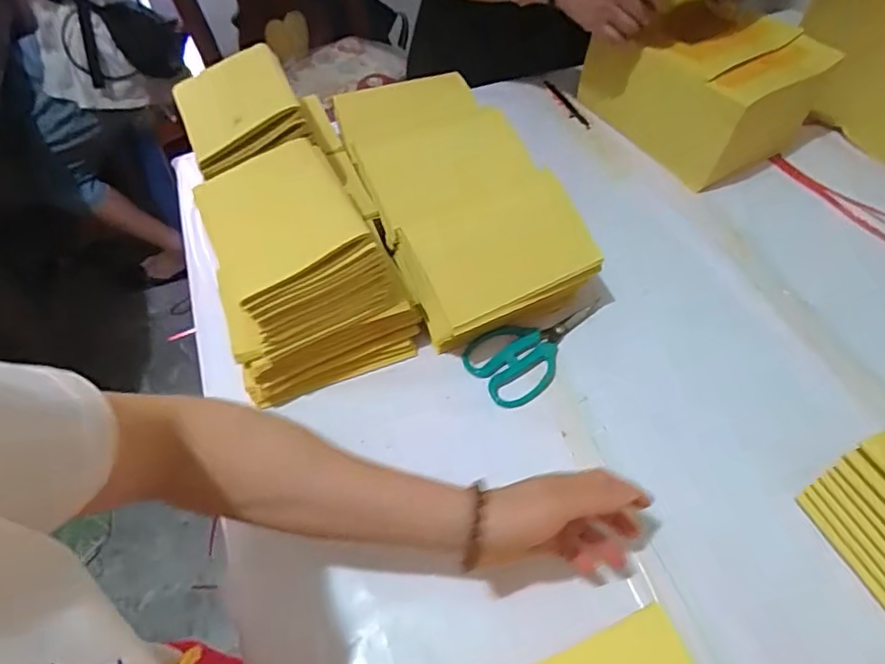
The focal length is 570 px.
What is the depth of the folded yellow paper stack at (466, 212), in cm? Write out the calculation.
Endpoints: (409, 80), (516, 320)
Real span ≈ 27.7 cm
Span in the image = sqrt((516 - 409)^2 + (320 - 80)^2) = 263 px
Depth = focal length * real span / span in the image = 570 * 27.7 / 263 = 60.0 cm
